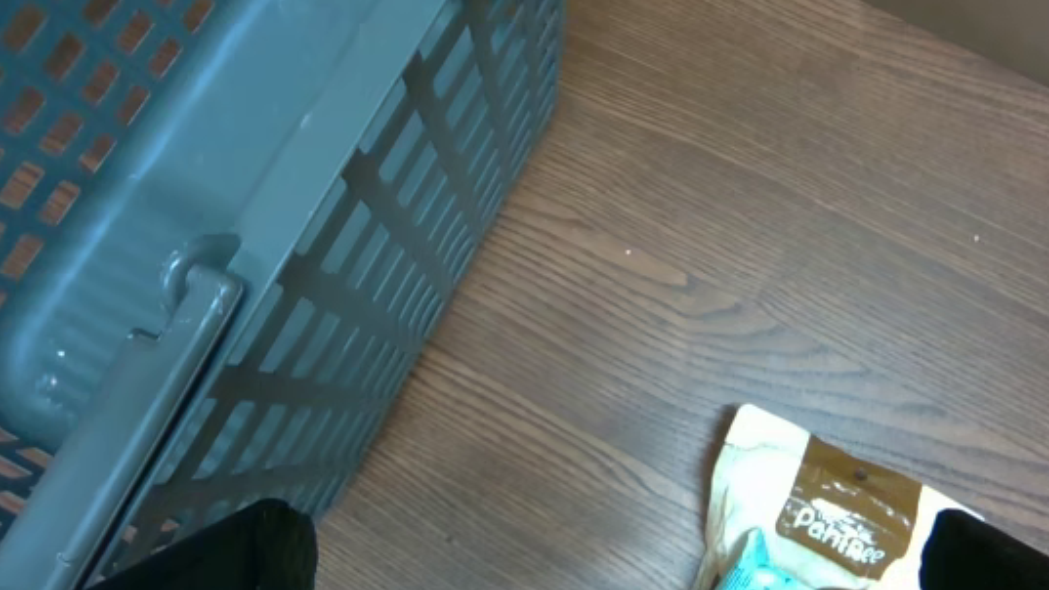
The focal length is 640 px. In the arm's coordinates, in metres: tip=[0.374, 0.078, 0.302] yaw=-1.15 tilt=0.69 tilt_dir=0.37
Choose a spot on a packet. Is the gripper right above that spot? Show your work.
Packet: at (819, 520)
Where the gripper would land: (589, 481)
Gap right in the image ≈ 0.128 m
Gap up in the image ≈ -0.020 m
Image right, in the arm's axes = (cos(yaw), sin(yaw)) = (cos(-1.15), sin(-1.15)) = (0.408, -0.913)
Image up, in the arm's axes = (-sin(yaw), cos(yaw)) = (0.913, 0.408)
Move = gap right * image right + gap up * image up = 0.128 * (0.408, -0.913) + (-0.020) * (0.913, 0.408) = (0.034, -0.125) m
New position = tip + move = (0.374, 0.078) + (0.034, -0.125) = (0.408, -0.047) m
Distance to move = sqrt(0.034^2 + (-0.125)^2) = 0.130 m
Lined up (within 0.02 m)? 0.130 >= 0.02, so no
